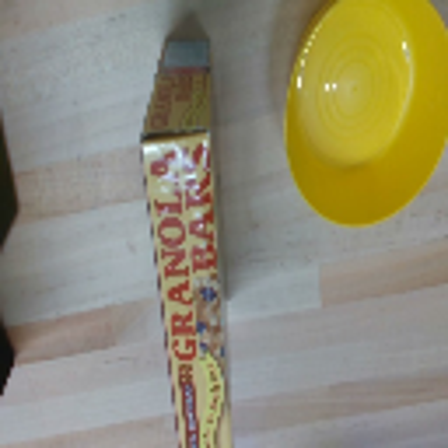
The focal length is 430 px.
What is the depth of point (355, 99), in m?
0.32
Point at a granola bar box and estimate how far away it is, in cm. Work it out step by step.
Position in the image: (194, 264)
Opposite edges: (154, 239), (214, 236)
Apparent span = sqrt((214 - 154)^2 + (239 - 236)^2) = 60 px
True span: about 2.7 cm
Distance from the camera = focal length * true span / apparent span = 430 * 2.7 / 60 = 19.4 cm
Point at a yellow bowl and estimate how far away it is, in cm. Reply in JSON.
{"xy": [372, 110], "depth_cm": 32.2}
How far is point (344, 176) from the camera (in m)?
0.33
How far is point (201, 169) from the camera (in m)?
0.18
